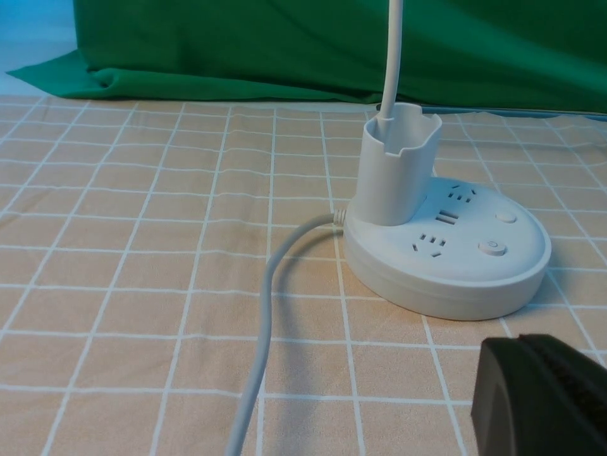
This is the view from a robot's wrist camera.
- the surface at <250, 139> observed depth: 550 millimetres.
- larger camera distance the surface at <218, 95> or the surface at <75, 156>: The surface at <218, 95>.
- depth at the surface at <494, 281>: 337 millimetres.
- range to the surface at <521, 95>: 627 millimetres.
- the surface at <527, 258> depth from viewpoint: 354 millimetres.
